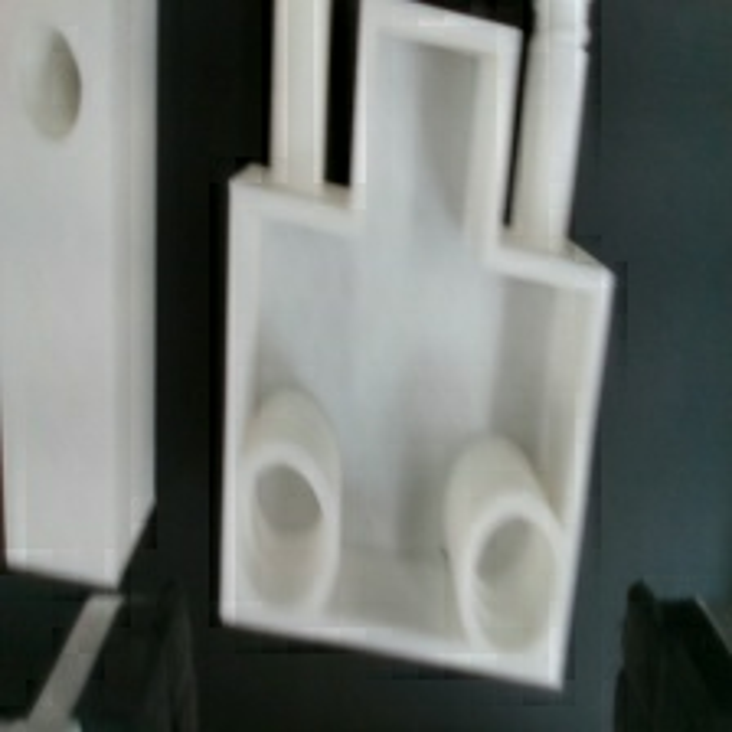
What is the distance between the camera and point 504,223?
about 0.160 m
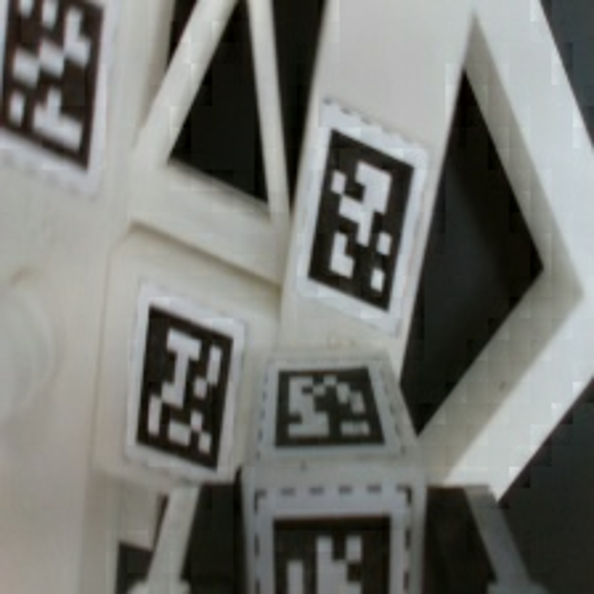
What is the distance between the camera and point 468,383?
about 0.197 m
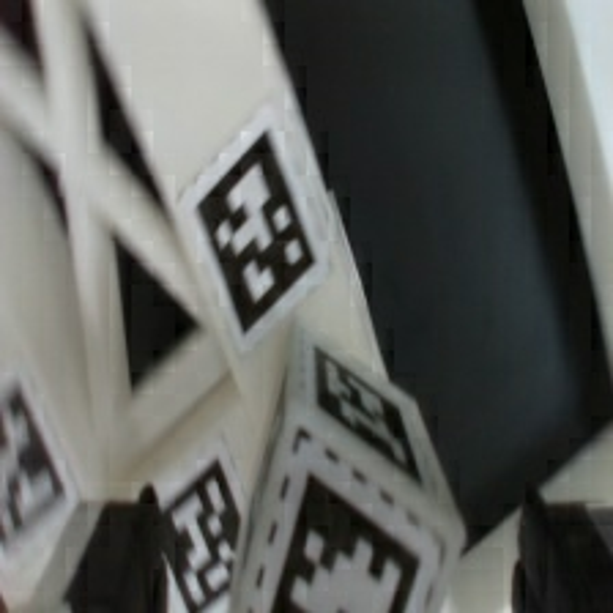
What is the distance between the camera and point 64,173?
about 0.105 m
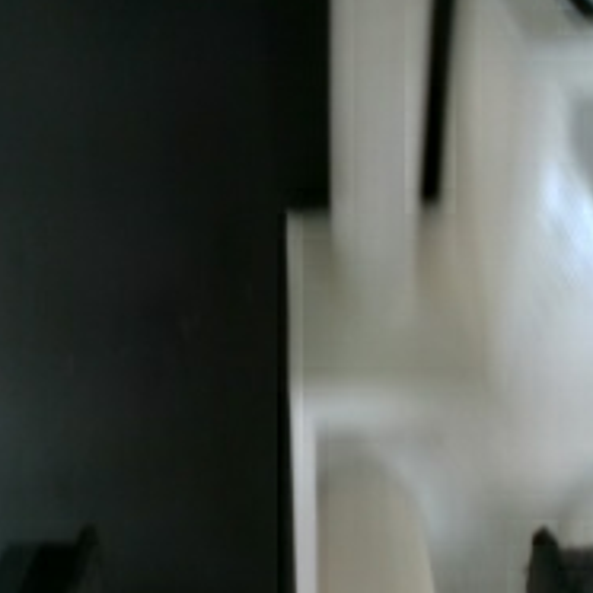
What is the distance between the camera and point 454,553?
about 0.141 m
